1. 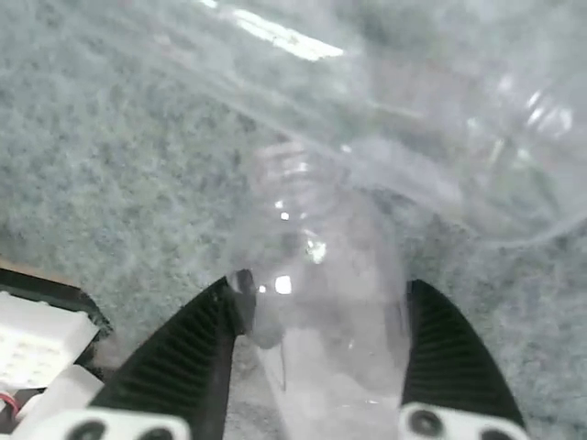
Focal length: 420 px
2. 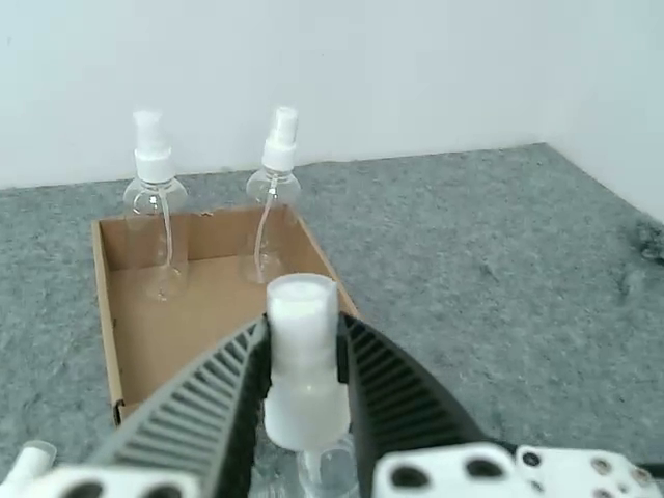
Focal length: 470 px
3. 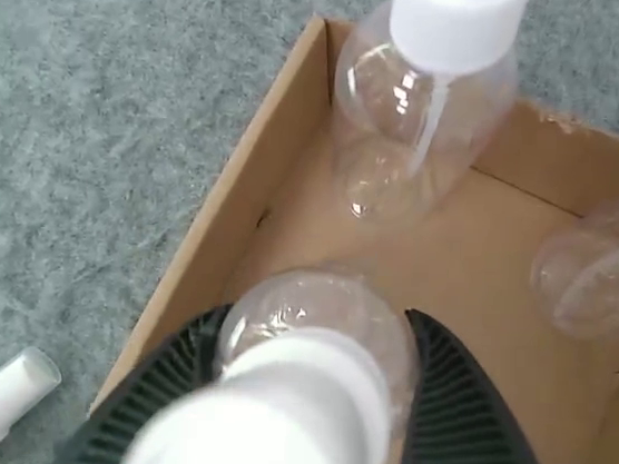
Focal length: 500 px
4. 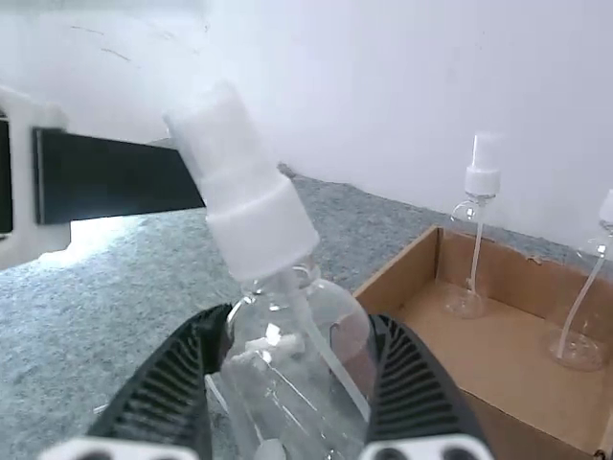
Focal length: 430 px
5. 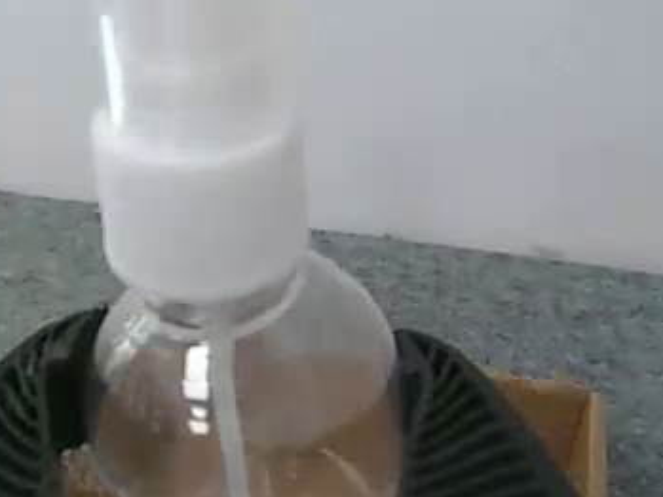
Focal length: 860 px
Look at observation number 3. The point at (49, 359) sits 20.5 cm from the camera.
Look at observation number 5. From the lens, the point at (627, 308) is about 40.8 cm away.
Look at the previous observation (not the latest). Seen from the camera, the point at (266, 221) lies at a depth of 10.0 cm.
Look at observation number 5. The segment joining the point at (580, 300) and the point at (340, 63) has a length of 15.5 cm.
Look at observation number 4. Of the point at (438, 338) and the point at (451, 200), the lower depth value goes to the point at (438, 338).
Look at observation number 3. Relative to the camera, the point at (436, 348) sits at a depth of 11.5 cm.
